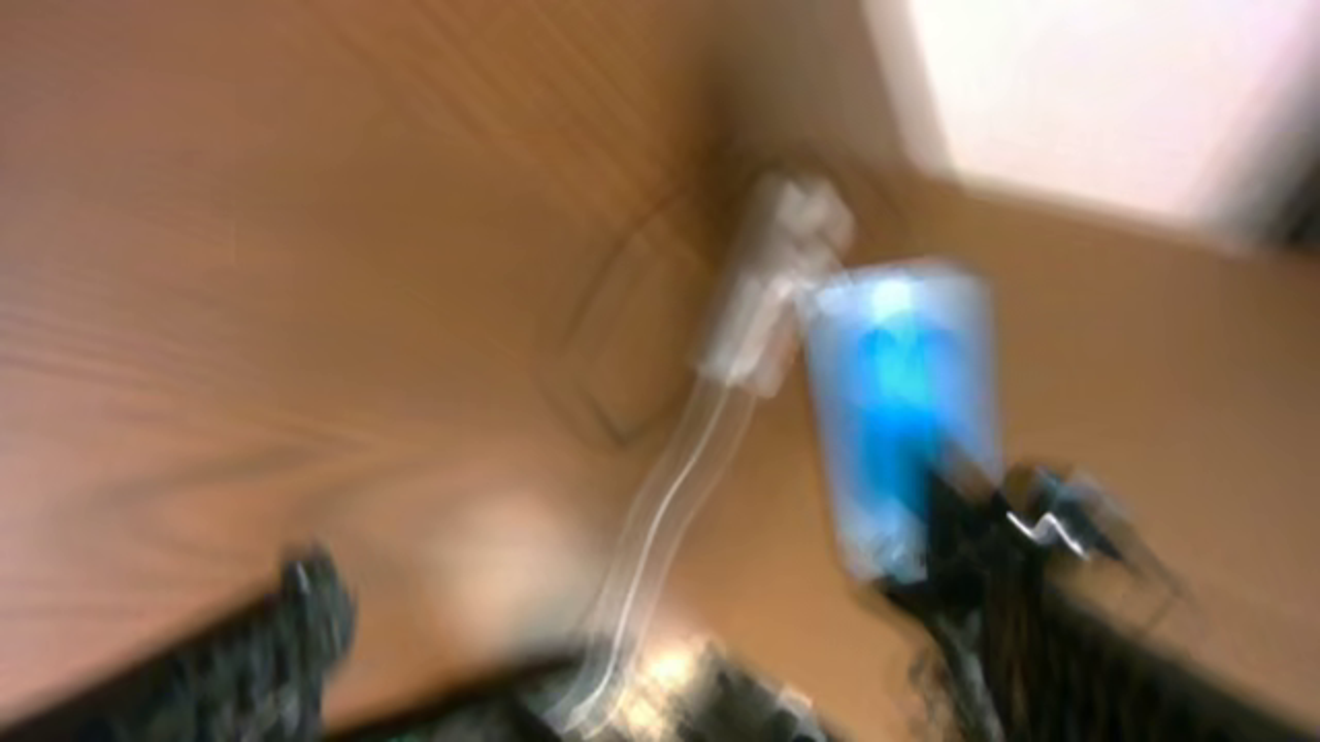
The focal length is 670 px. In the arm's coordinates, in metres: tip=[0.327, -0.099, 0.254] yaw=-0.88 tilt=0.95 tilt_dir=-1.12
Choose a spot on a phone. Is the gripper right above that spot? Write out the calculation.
Phone: pixel (896, 318)
Spot straight below the gripper: (22, 178)
Gap right in the picture: about 0.260 m
Gap up in the picture: about -0.101 m
Picture right, in the arm's axes = (cos(yaw), sin(yaw)) = (cos(-0.88), sin(-0.88)) = (0.637, -0.771)
Picture up, in the arm's axes = (-sin(yaw), cos(yaw)) = (0.771, 0.637)
Move = gap right * picture right + gap up * picture up = 0.260 * (0.637, -0.771) + (-0.101) * (0.771, 0.637) = (0.088, -0.265) m
Target = tip + move = (0.327, -0.099) + (0.088, -0.265) = (0.415, -0.364) m
Length of the move = sqrt(0.088^2 + (-0.265)^2) = 0.279 m
Lined up (within 0.02 m)? 0.279 >= 0.02, so no
